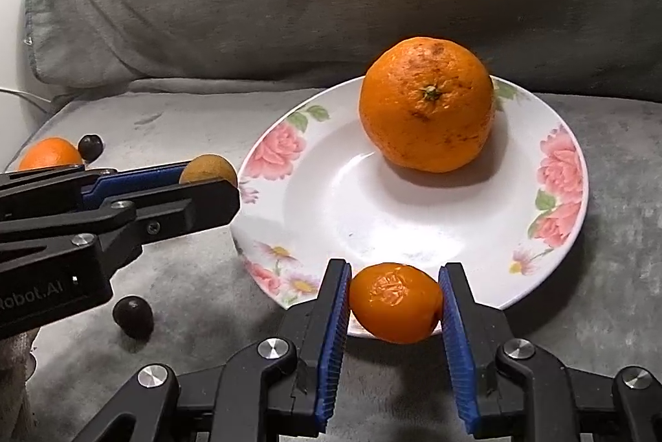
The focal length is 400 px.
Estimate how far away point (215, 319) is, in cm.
17.9
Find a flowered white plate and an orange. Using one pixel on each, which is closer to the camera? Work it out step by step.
Flowered white plate: pixel (321, 194), depth ≈ 22.3 cm
Orange: pixel (425, 97), depth ≈ 18.7 cm
Comparison: 18.7 < 22.3
Closer: orange
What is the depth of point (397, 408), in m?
0.138
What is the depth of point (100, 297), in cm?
7.9
